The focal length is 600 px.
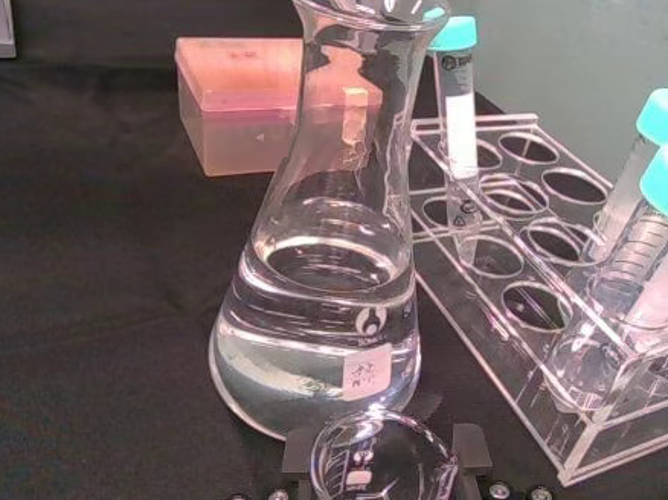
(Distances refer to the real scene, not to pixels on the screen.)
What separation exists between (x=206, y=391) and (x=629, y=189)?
181mm

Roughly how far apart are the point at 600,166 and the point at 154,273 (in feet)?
2.493

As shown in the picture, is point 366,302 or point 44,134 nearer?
point 366,302

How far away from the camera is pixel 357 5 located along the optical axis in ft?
0.560

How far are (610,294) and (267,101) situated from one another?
0.718 ft

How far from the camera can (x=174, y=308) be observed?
0.270 m

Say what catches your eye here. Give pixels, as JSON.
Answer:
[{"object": "beaker", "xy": [380, 479]}]

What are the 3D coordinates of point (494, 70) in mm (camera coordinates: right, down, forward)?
(282, -313, 1034)

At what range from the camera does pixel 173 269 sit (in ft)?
0.950

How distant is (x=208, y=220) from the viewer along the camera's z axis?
1.060ft

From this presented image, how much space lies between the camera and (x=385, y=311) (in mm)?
199

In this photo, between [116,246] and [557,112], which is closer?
[116,246]

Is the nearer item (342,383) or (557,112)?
(342,383)

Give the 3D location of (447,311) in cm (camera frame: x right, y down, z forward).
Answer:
(5.5, 3.0, 28.9)

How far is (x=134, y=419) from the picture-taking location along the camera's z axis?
22.3 cm

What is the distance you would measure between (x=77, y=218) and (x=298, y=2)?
20.7 cm

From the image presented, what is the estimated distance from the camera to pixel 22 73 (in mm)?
427

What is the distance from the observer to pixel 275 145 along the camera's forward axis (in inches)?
14.17
